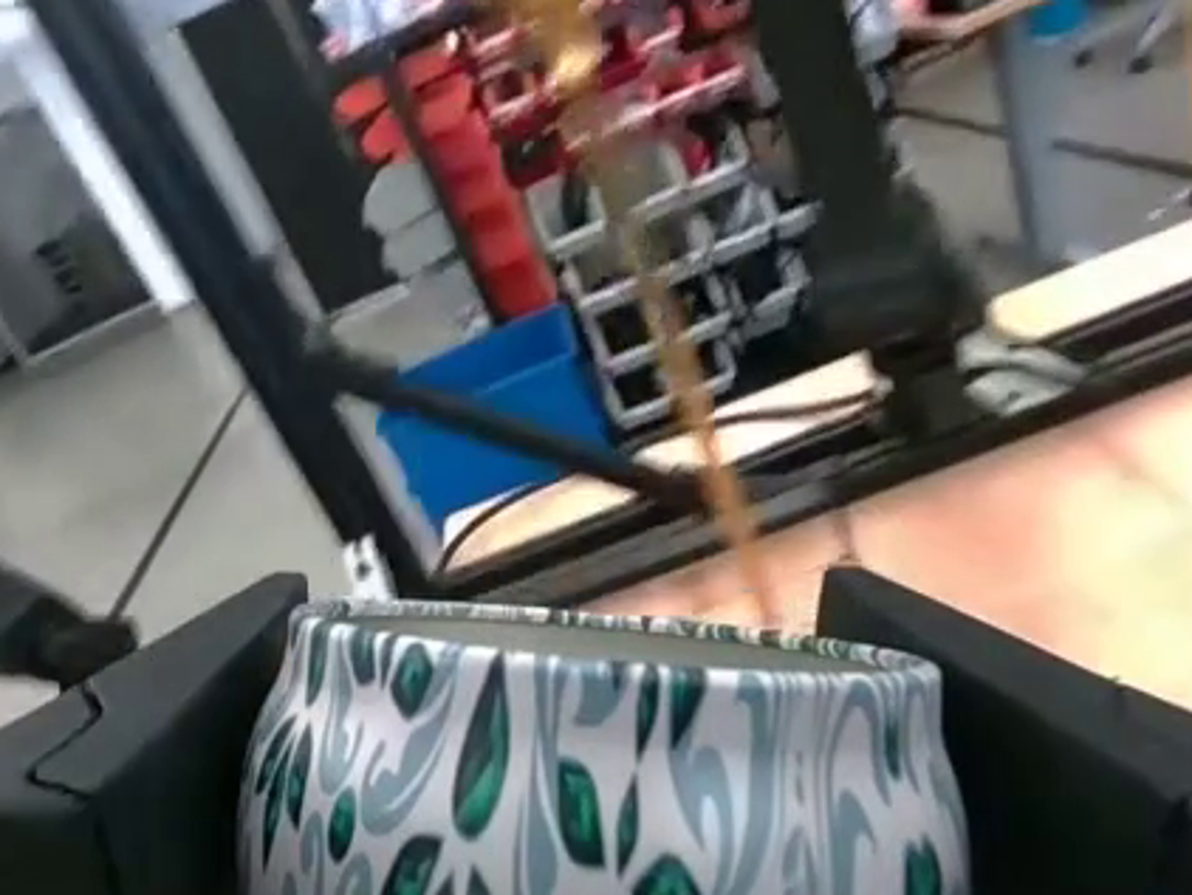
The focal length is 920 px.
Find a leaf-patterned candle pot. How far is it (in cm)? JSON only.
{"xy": [605, 780], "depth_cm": 6.2}
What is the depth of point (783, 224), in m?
2.092
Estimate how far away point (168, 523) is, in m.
3.261
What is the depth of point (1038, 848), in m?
0.069
